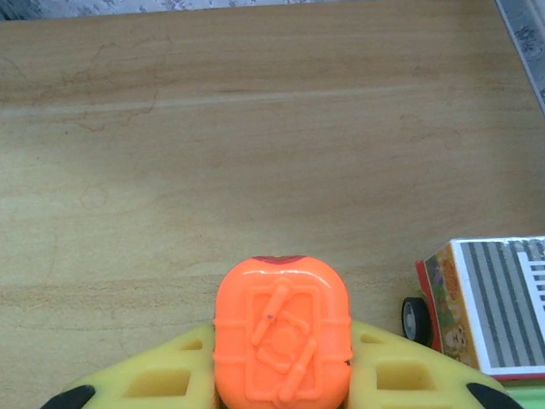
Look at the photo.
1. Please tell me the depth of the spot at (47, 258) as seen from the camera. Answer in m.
0.124 m.
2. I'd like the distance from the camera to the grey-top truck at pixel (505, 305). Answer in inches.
3.1 in.
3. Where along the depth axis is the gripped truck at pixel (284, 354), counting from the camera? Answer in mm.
64 mm.
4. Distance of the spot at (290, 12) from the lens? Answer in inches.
6.6 in.
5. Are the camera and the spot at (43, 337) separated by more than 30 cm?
No.
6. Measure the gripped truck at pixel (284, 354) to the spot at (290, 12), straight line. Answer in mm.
152 mm.
